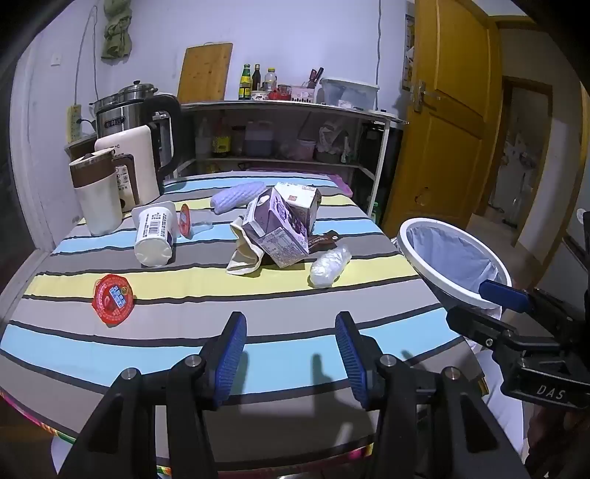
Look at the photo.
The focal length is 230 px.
From the viewpoint of this photo, the plastic wad near column 329, row 267 is 227 mm away.
The camera's distance to the red lid near column 112, row 298 comes out to 153 mm.
Relative to the camera, the worktop near column 184, row 331 sits at a depth of 167 mm.
The purple carton near column 277, row 228 lies at roughly 208 mm from the camera.
